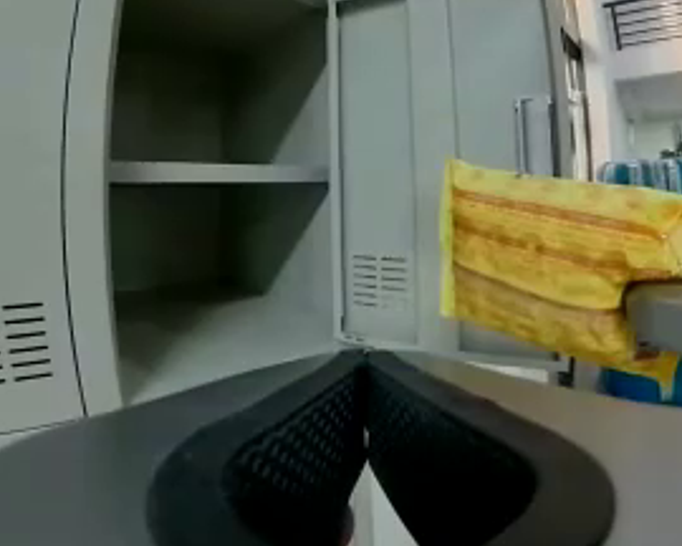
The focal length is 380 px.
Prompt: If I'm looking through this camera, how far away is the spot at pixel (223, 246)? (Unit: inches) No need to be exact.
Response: 30

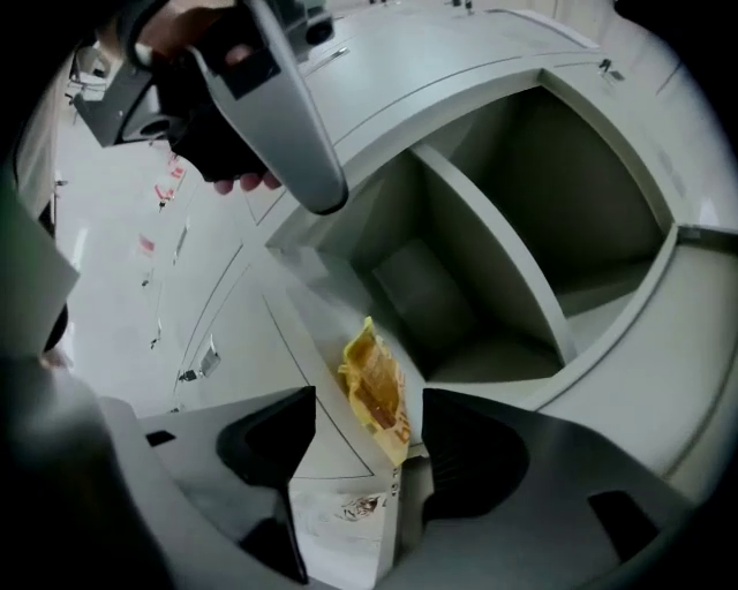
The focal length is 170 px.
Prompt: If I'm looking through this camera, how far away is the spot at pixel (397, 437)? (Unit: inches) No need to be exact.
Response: 5

